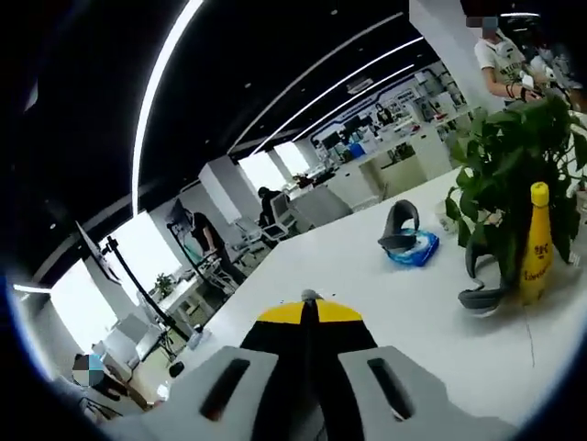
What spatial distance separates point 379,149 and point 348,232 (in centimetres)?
225.5

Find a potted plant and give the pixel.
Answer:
(515,156)

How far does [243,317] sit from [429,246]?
2.420ft

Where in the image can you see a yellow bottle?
(536, 243)

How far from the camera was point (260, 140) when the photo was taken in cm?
518.6

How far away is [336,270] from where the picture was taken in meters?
0.67

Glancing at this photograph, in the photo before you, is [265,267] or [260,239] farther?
[260,239]

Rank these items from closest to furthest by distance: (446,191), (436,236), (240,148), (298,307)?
(298,307) → (436,236) → (446,191) → (240,148)

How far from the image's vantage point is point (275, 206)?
2.80 metres

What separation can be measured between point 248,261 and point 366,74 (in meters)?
6.10

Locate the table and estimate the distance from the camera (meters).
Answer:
[385, 303], 0.397 meters

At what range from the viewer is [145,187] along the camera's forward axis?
10.316ft

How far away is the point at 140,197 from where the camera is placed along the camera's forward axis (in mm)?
3289

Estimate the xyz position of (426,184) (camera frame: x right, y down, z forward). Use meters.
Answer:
(0.578, -0.139, 0.779)

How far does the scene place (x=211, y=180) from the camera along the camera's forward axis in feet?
14.61

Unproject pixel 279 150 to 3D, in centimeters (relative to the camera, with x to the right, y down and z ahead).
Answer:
(-69.1, -179.8, 527.8)

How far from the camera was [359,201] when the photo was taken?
272.3 centimetres

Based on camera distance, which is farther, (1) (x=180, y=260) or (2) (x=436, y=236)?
(1) (x=180, y=260)

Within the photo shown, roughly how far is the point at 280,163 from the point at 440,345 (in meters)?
5.32

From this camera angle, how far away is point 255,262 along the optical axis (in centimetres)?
392.1
